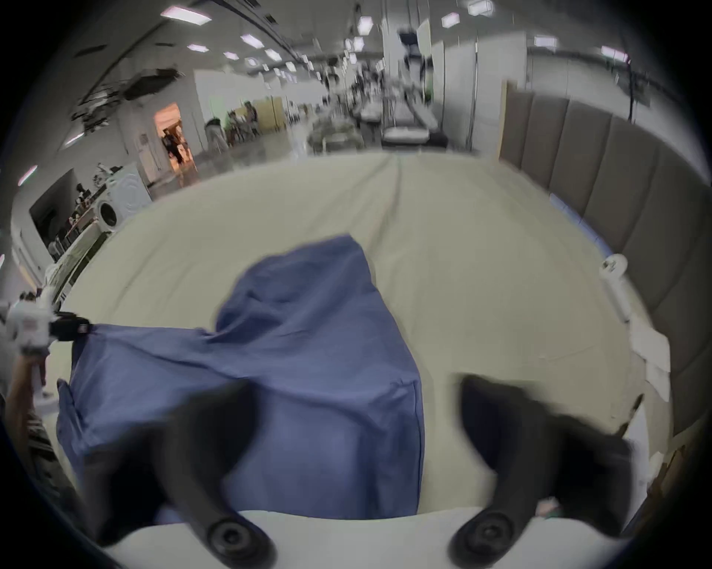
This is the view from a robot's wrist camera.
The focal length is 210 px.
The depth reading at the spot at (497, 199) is 374 mm.
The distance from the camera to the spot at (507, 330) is 178 mm.
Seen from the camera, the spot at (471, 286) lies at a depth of 219 mm.
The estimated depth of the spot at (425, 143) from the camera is 1759 mm.
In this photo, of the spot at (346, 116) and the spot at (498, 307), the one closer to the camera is the spot at (498, 307).
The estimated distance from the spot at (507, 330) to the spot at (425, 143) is 2229 mm.
